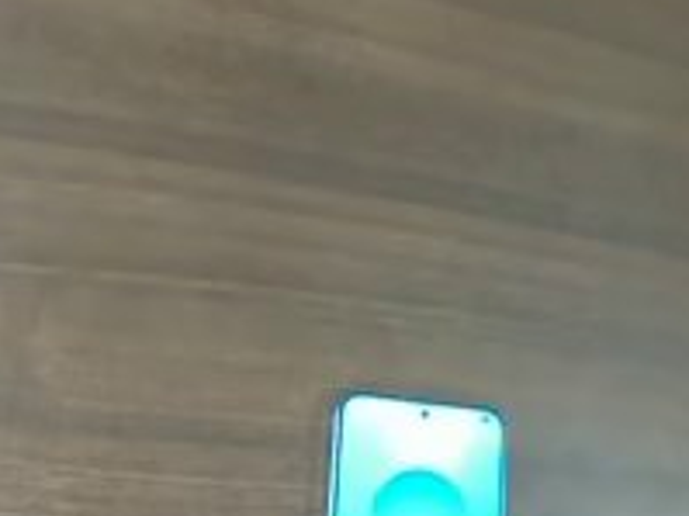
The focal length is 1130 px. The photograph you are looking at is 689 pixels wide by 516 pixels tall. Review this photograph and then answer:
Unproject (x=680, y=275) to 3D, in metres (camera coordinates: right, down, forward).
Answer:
(0.149, 0.008, 0.494)

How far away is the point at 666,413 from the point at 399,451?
13.2 centimetres

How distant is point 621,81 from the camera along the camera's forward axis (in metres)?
0.507

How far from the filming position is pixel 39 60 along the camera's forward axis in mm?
405

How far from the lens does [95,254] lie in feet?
1.299

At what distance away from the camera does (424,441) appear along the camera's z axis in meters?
0.418

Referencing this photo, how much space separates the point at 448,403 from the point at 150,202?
0.448ft

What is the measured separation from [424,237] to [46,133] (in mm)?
149

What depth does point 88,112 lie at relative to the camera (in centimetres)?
40.8

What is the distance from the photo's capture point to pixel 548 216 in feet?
1.553

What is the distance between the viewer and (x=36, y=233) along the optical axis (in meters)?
0.390

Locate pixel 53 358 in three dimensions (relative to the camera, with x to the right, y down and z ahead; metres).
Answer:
(-0.098, 0.034, 0.382)

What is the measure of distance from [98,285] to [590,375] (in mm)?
204

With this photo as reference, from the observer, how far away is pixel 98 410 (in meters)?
0.384

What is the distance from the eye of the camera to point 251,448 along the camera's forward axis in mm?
401

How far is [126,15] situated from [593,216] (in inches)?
8.28

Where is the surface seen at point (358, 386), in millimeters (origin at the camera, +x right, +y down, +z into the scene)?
(6, 49, 422)
